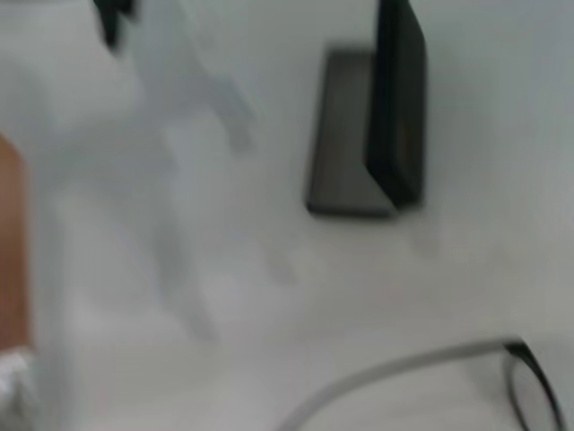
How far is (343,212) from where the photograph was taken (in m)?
0.45

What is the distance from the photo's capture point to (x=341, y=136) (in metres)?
0.48

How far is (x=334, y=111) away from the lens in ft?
1.59

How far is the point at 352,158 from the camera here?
46.6cm

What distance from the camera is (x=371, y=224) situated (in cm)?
43.8

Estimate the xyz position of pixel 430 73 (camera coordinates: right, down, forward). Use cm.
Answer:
(12.0, -12.6, 47.9)

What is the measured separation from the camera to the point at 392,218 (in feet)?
1.44

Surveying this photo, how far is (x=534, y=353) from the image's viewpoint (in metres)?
0.39

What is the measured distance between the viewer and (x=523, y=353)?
0.39m

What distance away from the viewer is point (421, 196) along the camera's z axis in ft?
1.43

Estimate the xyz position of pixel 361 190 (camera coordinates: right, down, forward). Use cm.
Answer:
(5.7, -2.2, 45.3)
